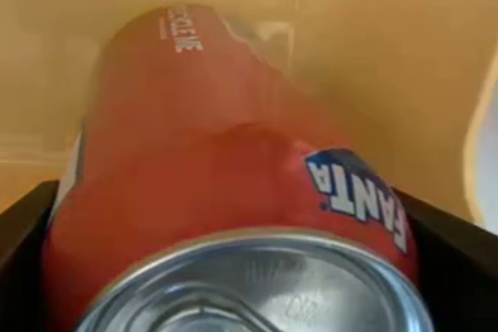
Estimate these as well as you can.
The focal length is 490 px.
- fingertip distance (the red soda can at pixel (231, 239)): 5.2cm.
